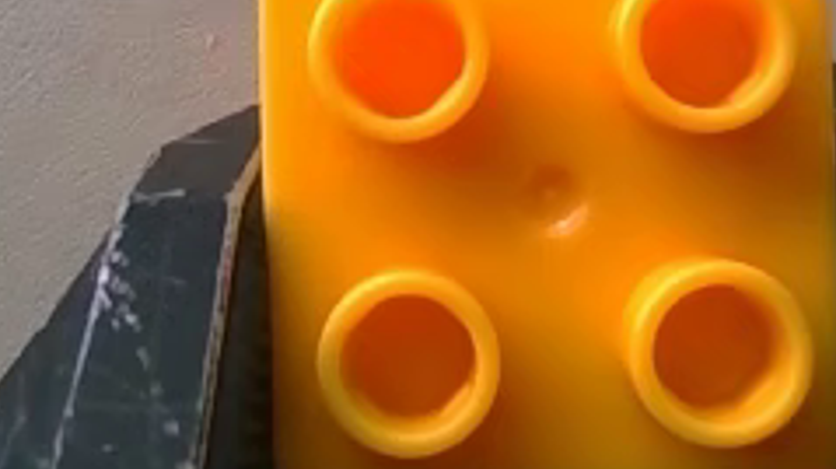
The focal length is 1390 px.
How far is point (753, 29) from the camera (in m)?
0.081
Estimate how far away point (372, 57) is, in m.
0.083
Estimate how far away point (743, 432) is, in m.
0.078
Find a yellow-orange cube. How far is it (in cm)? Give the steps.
Pixel: (550, 124)
Edge pixels: (267, 212), (834, 192)
Apparent span = √((834 − 267)² + (212 − 192)²) = 567 px
Real span ≈ 3.4 cm
Depth = focal length × real span ÷ apparent span = 1390 × 3.4 ÷ 567 = 8.3 cm
